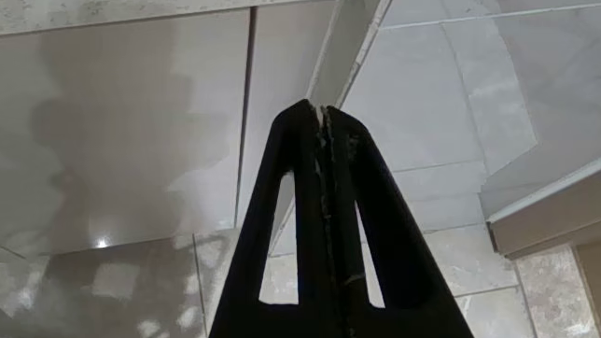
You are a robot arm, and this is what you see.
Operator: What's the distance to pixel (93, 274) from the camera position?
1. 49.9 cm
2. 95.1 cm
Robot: 2
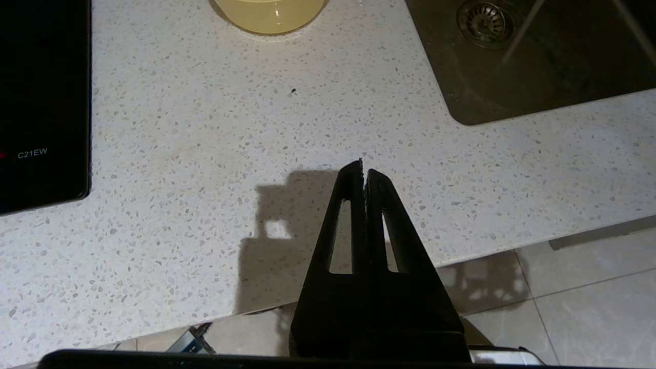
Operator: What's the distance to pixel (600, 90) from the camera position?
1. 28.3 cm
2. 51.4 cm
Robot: 1
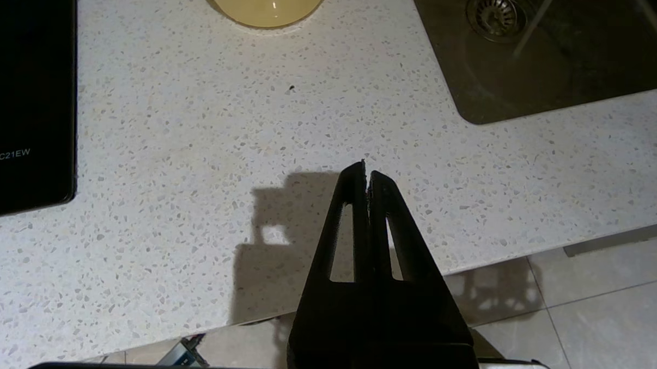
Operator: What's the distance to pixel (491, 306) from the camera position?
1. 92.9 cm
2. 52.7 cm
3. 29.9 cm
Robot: 1
